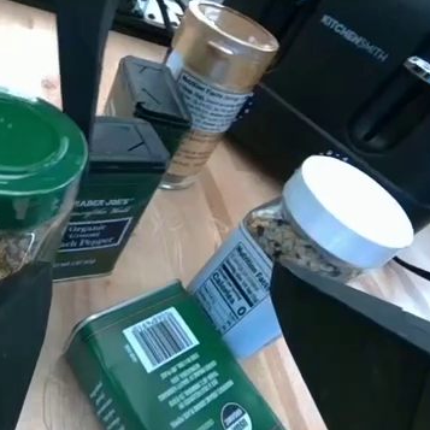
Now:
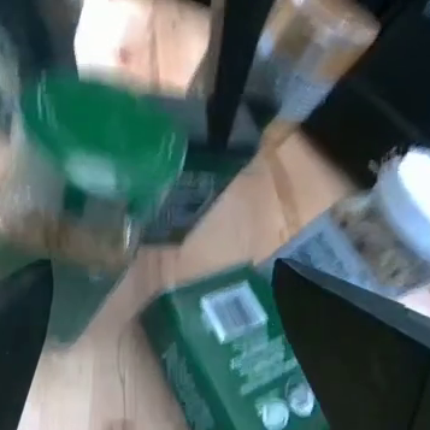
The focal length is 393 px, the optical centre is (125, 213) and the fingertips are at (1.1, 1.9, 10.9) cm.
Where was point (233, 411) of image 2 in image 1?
out of view
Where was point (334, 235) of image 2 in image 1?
[251, 246]
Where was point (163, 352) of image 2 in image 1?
[90, 390]
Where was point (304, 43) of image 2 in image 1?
[211, 62]
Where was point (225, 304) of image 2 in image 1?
[151, 329]
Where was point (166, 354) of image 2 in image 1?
[94, 393]
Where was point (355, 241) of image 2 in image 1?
[272, 250]
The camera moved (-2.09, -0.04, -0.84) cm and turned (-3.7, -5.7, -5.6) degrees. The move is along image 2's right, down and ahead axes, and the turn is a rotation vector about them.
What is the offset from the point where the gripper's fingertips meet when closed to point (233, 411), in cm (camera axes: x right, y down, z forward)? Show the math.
Same point in image 1: out of view, so can't triangulate
Depth by eye ≈ 14.5 cm
Right of the camera = (x − centre x) × depth / focal length = (233 − 125) × 14.5 / 393 = 4.0 cm
Down from the camera = (y − centre y) × depth / focal length = (411 − 213) × 14.5 / 393 = 7.3 cm
From the fingertips = (right, down, depth) − fingertips = (4.0, 7.3, 14.5) − (1.1, 1.9, 10.9) = (2.9, 5.4, 3.6) cm
Would the fingertips close on that exact spot? no
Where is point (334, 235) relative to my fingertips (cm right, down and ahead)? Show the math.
Same point in image 1: (251, 246)
Lens distortion: small
With the camera's turn undone = (251, 246) rotated by (3.7, 5.7, 5.6) degrees = (292, 236)
Disparity in x = 292 − 334 = -42 px
Pixels from centre = 292 − 125 = 167 px
Depth = (focal length × move right − pixels from centre × move ahead) / disparity = (393 × (-2.09) − 167 × (-0.84)) / (-42) = (-821.37 − (-140.28)) / (-42) = -681.09 / (-42) = 16.2 cm
Right of the camera = (x − centre x) × depth / focal length = (334 − 125) × 16.2 / 393 = 8.6 cm
Down from the camera = (y − centre y) × depth / focal length = (235 − 213) × 16.2 / 393 = 0.9 cm
From the fingertips = (right, down, depth) − fingertips = (8.6, 0.9, 16.2) − (1.1, 1.9, 10.9) = (7.5, -1.0, 5.3) cm
Would the fingertips close on that exact spot? no
